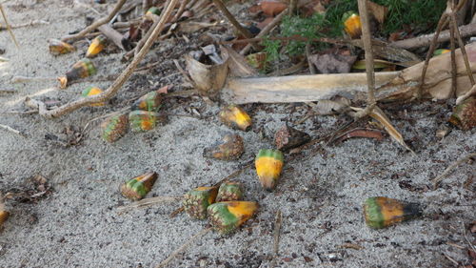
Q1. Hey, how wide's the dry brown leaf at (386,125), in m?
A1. 0.016 m.

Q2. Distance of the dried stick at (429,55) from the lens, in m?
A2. 0.987 m.

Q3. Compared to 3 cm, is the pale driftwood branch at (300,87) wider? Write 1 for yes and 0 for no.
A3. 1

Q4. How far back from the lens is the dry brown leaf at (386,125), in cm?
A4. 101.2 cm.

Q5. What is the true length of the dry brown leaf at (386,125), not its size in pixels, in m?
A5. 0.118 m.

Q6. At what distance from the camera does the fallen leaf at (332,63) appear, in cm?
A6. 112.3 cm.

